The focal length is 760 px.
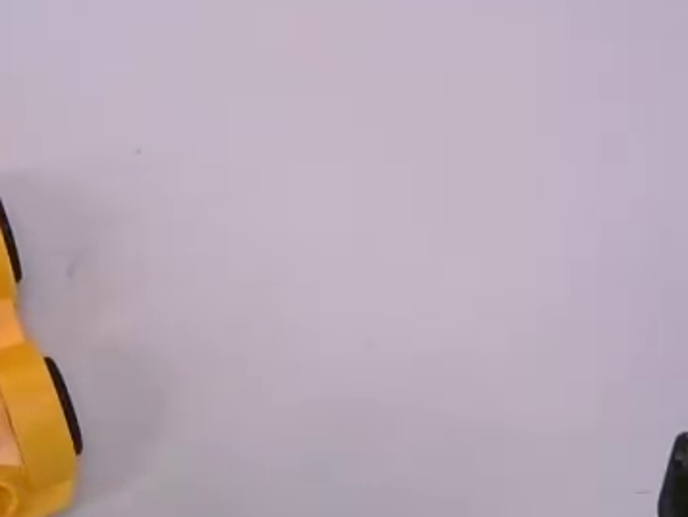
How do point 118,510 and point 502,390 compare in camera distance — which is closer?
point 118,510

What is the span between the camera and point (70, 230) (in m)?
0.218

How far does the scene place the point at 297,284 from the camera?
242 mm

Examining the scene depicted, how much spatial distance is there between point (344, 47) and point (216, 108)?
58 millimetres

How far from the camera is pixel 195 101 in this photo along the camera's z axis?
9.70 inches

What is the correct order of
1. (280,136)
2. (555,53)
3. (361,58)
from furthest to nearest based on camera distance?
1. (555,53)
2. (361,58)
3. (280,136)

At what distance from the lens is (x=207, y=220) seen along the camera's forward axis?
0.236 metres

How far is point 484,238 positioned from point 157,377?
4.99 inches

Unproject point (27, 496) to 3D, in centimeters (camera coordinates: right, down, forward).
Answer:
(-7.4, 5.6, 17.5)

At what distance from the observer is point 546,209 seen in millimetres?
292

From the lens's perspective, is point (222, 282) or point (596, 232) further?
point (596, 232)

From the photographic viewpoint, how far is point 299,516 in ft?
0.725

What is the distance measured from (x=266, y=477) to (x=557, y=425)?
0.104 m

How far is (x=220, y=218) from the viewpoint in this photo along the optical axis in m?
0.238

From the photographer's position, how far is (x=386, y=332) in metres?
0.249

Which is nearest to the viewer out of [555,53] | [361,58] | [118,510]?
[118,510]

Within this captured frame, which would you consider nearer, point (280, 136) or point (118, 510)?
point (118, 510)

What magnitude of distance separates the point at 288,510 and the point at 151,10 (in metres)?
0.167

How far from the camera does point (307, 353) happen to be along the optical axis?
23.6cm

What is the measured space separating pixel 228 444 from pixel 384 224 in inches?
3.56

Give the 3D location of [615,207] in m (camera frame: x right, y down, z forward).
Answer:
(0.107, -0.021, 0.306)

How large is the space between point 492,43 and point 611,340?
4.91 inches

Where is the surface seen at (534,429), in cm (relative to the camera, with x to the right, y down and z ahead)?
(6.3, 5.6, 26.1)
